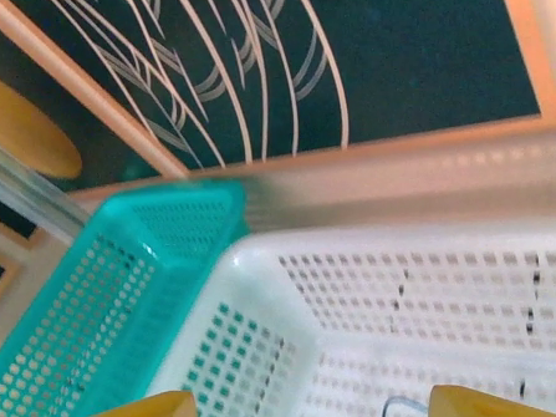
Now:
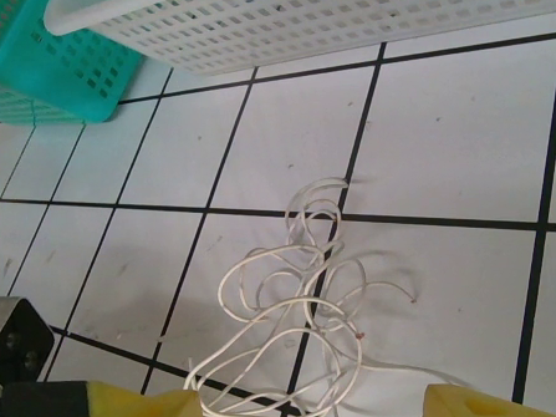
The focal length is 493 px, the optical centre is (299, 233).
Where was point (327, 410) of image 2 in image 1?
out of view
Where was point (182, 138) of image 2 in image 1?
out of view
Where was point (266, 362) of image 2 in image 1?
out of view
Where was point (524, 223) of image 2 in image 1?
out of view
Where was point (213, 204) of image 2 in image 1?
out of view
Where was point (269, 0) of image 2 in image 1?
out of view
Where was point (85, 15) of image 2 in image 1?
out of view
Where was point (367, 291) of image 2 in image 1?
out of view
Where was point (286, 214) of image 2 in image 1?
out of view
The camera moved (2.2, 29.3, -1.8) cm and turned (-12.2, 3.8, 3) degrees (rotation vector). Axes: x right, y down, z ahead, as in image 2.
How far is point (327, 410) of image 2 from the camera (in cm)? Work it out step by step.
In image 1: out of view, so can't triangulate
Depth ≈ 22.2 cm
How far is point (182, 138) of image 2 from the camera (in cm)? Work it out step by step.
In image 1: out of view, so can't triangulate
Depth ≈ 36.5 cm
